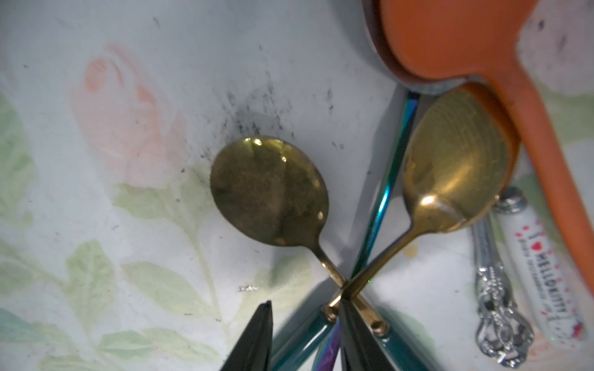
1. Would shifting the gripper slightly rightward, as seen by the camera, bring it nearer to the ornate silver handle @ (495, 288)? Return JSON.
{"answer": "yes"}
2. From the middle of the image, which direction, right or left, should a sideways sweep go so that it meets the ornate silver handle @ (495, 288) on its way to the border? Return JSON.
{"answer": "right"}
